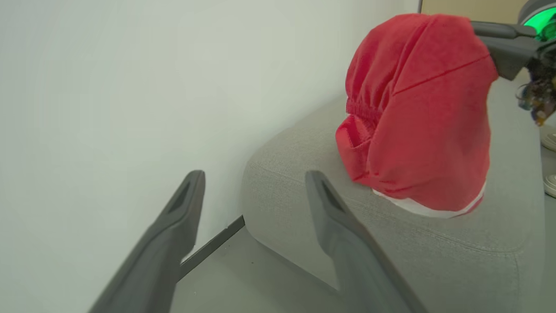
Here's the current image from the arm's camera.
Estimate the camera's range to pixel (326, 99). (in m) It's about 1.008 m away.
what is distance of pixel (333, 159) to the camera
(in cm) It's roughly 51.7 cm from the lens.
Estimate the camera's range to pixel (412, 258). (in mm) Around 392 mm.
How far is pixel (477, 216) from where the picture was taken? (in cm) It's 37.2 cm away.
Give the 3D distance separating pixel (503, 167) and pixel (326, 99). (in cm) About 64.3 cm, straight-line.
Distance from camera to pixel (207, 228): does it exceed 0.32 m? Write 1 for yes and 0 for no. 1
